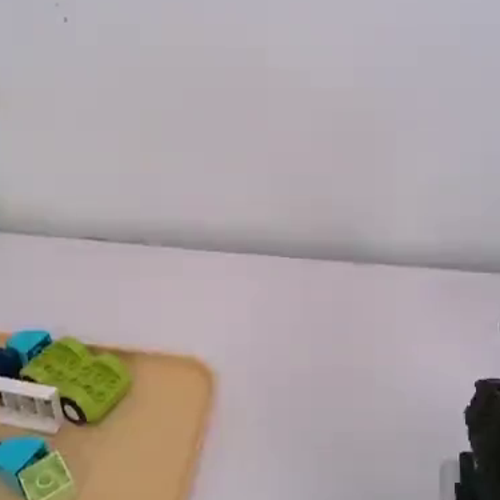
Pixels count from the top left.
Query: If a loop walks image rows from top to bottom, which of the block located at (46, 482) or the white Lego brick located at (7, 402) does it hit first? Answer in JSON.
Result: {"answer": "the white Lego brick"}
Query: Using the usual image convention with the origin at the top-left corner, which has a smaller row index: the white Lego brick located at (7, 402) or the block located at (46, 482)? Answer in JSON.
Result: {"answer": "the white Lego brick"}
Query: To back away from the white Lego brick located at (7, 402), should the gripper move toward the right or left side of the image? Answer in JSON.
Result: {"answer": "right"}
